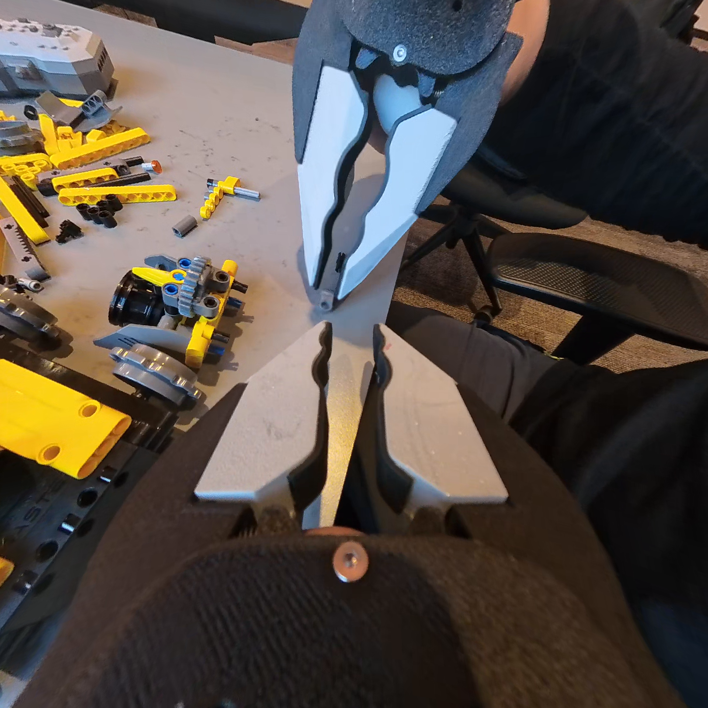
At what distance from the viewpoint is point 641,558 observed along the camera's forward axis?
13.1 centimetres

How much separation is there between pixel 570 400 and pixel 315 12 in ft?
0.928

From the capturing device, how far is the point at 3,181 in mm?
198

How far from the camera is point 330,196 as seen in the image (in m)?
0.154

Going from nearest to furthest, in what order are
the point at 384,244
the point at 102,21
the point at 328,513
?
1. the point at 328,513
2. the point at 384,244
3. the point at 102,21

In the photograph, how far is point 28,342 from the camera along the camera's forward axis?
15.6 cm

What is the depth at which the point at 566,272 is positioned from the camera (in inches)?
11.31

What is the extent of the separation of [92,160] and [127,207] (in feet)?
0.205

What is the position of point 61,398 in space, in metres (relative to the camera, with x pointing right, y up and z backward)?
(-0.107, -0.016, -0.109)

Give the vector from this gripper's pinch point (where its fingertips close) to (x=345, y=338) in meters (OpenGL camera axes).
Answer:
(-0.005, -0.005, -0.032)

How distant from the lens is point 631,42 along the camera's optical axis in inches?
6.91

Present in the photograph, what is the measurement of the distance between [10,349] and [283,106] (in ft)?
1.050

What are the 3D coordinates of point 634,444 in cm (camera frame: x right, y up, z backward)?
(15.5, -5.0, -16.5)

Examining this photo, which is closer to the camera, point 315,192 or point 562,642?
point 562,642

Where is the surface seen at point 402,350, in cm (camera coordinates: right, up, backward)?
(1.8, 0.1, -11.0)

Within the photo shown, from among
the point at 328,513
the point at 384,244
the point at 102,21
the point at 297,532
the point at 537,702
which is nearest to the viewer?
the point at 537,702

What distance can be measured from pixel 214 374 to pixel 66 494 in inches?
2.91

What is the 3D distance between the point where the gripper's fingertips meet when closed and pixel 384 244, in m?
0.047

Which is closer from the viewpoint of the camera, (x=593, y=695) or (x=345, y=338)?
(x=593, y=695)

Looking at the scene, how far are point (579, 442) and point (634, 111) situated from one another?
0.712ft

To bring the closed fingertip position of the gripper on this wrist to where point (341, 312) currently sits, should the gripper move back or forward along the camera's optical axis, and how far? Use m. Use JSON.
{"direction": "forward", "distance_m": 0.040}

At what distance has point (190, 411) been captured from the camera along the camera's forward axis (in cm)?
15.1

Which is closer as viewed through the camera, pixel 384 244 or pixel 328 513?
pixel 328 513

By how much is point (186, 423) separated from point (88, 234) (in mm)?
154

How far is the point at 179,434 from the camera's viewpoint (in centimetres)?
14.5

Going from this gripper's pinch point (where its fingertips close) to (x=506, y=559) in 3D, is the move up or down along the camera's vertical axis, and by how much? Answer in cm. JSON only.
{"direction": "down", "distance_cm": 5.0}

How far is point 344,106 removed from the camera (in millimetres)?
139
